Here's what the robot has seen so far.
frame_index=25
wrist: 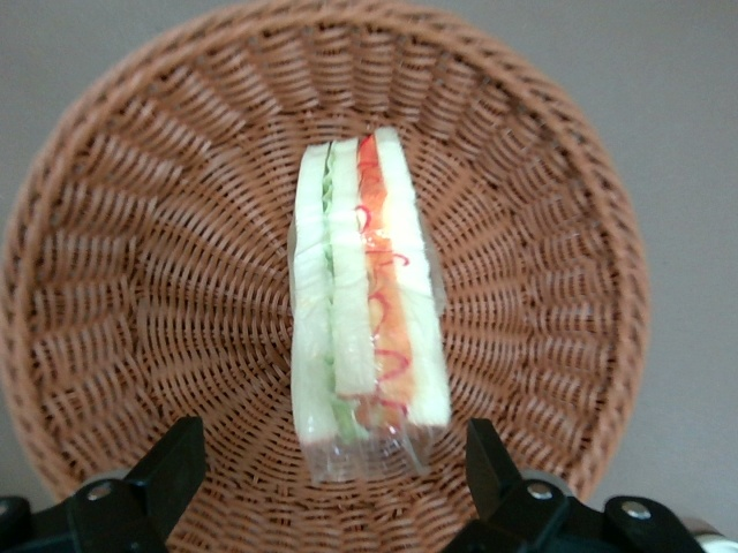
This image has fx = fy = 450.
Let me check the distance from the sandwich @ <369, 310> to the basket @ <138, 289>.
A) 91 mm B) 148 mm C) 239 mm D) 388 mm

B

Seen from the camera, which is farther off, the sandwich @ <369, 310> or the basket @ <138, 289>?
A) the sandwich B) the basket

B

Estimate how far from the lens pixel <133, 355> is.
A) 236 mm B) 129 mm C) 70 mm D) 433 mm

A

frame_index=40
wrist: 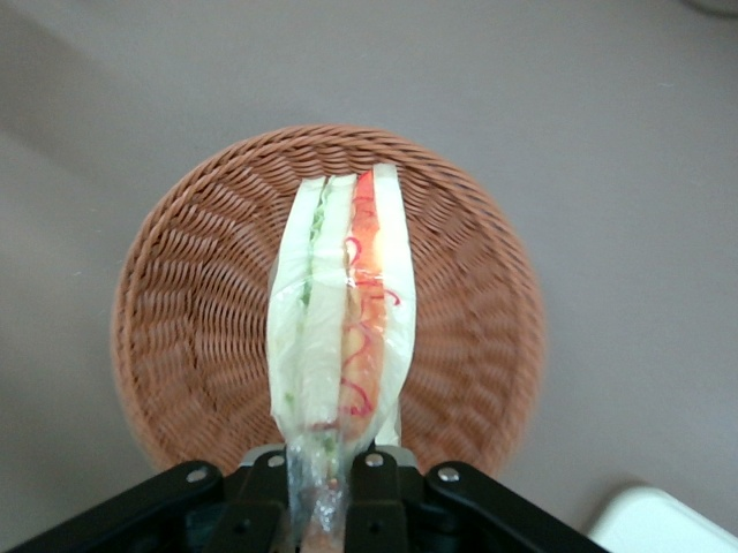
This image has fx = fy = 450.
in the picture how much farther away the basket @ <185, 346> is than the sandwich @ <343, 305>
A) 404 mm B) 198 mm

B

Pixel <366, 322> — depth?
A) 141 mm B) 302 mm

A

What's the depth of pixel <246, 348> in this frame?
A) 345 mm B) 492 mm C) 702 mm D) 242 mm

A

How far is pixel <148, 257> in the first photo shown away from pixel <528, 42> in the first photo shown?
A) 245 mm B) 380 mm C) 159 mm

A

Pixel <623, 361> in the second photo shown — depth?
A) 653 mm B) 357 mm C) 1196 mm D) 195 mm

B

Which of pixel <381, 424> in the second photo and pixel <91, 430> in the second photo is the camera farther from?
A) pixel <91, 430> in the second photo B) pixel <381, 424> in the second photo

A

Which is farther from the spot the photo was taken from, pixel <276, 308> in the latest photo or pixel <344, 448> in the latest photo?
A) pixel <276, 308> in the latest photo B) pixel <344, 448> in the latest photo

A

